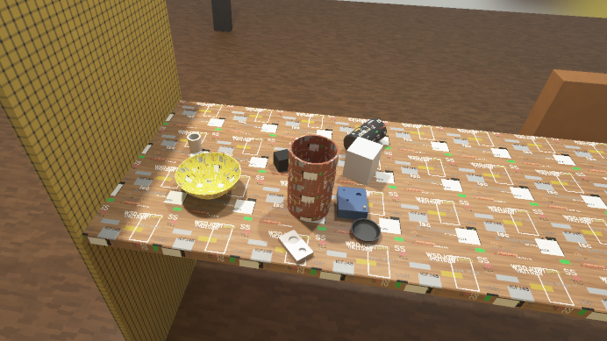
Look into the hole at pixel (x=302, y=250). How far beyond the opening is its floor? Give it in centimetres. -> 0.6 centimetres
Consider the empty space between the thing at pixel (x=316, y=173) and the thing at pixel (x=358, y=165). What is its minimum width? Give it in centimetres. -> 9.2 centimetres
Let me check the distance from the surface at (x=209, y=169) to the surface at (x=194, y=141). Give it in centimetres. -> 10.7 centimetres
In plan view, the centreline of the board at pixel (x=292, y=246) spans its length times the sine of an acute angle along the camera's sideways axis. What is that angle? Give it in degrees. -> 39 degrees
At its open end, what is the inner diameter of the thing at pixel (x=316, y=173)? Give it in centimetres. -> 9.4 centimetres
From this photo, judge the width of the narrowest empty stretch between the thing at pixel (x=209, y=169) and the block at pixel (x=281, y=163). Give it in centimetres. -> 10.4 centimetres
